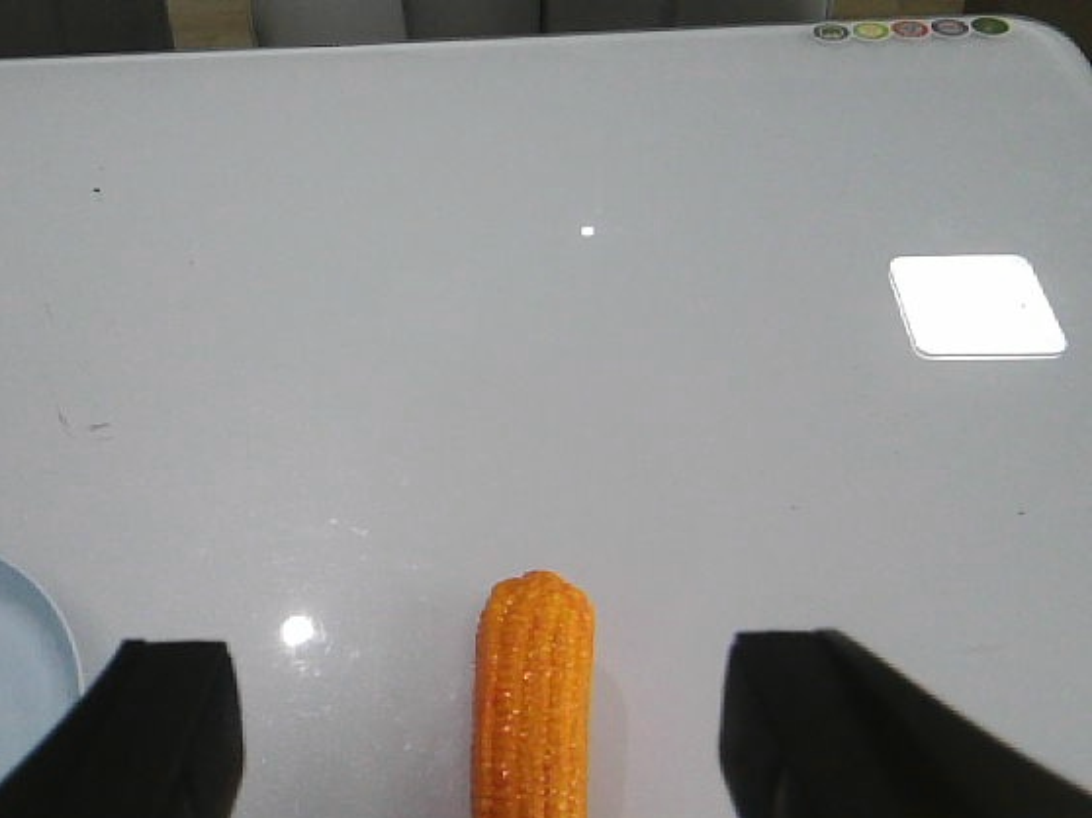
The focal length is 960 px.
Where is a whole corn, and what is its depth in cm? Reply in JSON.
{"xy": [533, 646], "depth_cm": 35.9}
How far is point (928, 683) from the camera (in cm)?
38.9
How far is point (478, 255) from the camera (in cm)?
58.4
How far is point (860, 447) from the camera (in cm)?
47.0
